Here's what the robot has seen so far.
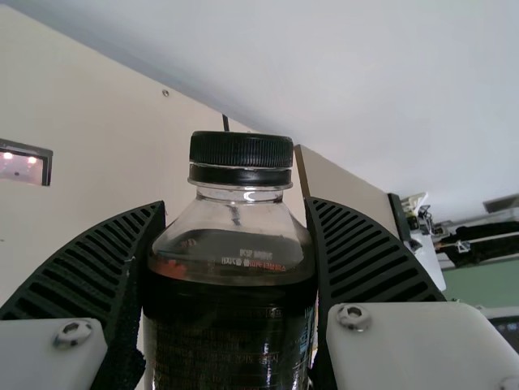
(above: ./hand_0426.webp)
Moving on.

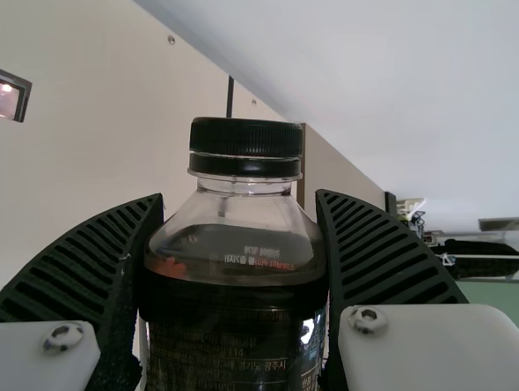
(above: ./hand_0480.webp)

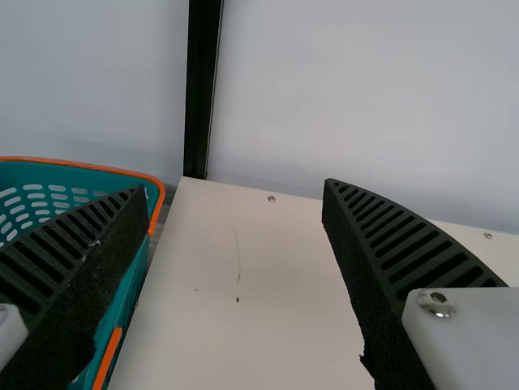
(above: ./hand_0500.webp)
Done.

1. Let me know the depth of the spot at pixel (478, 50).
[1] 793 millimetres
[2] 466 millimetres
2
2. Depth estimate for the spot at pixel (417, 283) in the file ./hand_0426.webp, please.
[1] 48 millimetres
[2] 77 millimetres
2
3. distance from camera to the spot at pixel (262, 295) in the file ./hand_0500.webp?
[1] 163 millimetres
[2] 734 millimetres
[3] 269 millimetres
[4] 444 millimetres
4
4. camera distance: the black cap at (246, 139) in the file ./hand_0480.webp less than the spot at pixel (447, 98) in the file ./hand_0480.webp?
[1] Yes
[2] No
1
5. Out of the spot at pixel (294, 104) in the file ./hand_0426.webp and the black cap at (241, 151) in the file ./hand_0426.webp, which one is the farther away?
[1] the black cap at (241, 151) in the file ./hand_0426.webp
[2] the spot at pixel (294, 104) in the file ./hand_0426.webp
2
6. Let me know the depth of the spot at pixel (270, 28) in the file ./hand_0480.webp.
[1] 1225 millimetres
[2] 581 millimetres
2
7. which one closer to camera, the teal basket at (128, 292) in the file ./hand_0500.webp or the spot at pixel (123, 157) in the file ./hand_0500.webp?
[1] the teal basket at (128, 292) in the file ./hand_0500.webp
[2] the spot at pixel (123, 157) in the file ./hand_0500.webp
1
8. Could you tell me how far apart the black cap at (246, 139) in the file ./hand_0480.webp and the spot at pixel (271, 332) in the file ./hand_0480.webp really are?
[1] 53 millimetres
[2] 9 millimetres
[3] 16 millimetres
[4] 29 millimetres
1
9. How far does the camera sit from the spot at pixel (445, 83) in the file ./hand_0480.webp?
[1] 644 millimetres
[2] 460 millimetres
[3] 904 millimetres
1
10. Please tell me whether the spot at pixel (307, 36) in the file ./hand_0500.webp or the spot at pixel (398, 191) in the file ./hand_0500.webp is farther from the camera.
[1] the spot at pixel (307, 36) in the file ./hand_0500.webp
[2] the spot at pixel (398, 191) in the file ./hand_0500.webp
2
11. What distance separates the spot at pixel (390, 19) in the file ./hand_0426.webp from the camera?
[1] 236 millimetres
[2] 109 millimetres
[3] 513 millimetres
3
